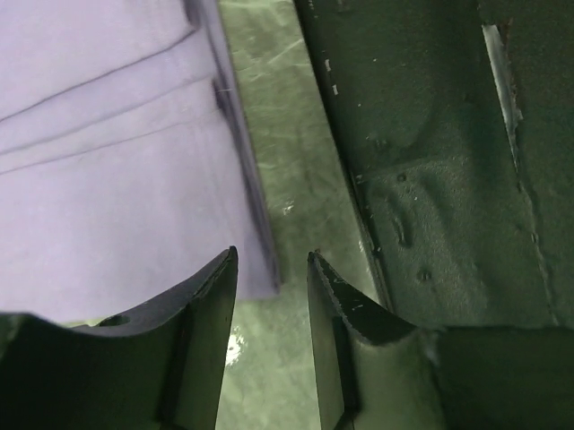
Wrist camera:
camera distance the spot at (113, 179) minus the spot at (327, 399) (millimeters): 106
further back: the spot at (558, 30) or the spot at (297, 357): spot at (297, 357)
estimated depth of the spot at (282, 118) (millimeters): 161
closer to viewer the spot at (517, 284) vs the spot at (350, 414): spot at (350, 414)
